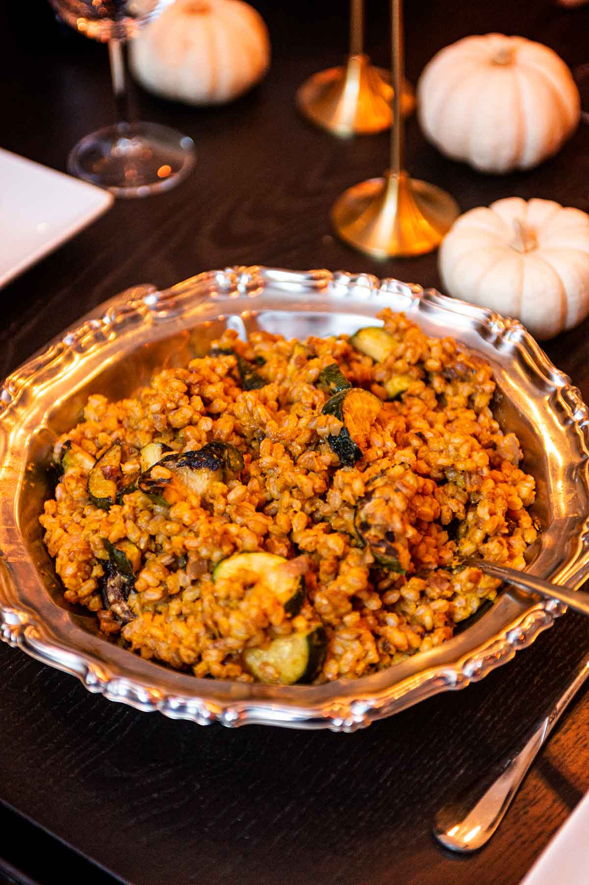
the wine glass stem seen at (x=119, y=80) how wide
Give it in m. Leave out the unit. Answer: 0.008
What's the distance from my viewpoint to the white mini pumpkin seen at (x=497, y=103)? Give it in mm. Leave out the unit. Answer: 825
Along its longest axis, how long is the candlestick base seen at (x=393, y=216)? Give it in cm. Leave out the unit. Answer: 6.8
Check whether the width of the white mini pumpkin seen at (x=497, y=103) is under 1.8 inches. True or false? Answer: false
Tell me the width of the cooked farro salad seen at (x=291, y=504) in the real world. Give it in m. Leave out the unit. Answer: 0.195
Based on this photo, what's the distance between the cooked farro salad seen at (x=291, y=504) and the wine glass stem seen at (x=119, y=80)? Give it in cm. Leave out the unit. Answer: 33.3
